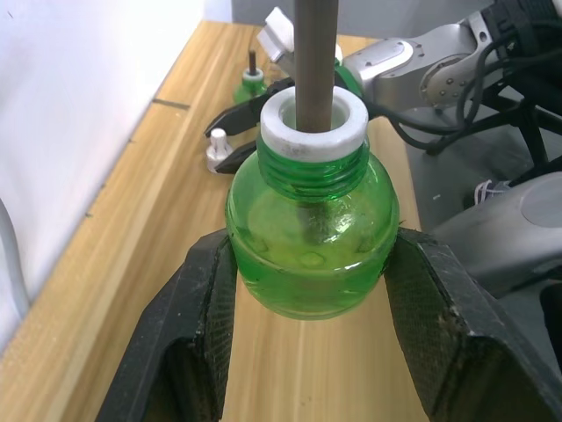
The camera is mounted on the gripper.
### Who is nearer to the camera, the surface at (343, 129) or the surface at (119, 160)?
surface at (343, 129)

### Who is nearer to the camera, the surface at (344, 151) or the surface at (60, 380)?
surface at (344, 151)

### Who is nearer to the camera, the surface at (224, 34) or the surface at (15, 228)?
surface at (15, 228)

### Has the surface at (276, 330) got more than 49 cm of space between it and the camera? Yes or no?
no

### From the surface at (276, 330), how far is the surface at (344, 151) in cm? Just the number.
19.3

